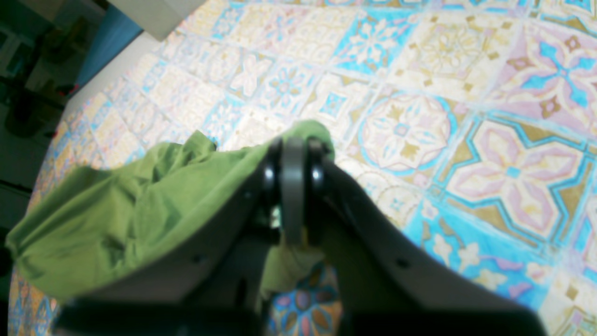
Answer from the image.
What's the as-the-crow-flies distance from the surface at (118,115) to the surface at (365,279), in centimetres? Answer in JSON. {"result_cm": 75.9}
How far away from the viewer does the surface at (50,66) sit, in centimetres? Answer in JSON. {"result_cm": 212.5}
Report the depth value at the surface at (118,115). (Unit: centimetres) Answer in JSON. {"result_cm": 63.8}
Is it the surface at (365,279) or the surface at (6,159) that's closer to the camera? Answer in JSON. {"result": "surface at (365,279)"}
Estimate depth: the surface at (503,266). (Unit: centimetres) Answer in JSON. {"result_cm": 17.0}
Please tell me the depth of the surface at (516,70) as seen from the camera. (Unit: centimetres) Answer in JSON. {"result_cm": 20.8}
